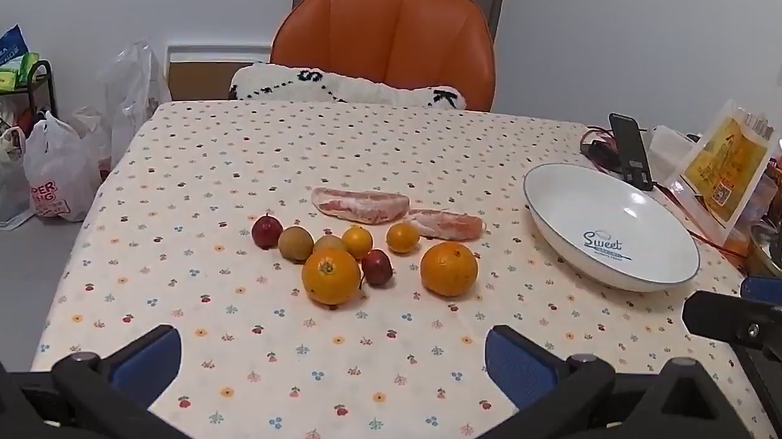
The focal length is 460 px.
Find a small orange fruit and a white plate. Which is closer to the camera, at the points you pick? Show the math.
Small orange fruit: at (449, 268), depth ≈ 32.1 cm
White plate: at (611, 232), depth ≈ 43.4 cm
Depths: 32.1 < 43.4
Closer to the camera: small orange fruit
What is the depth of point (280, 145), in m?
0.52
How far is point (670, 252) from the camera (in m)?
0.39
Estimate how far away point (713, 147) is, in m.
0.49
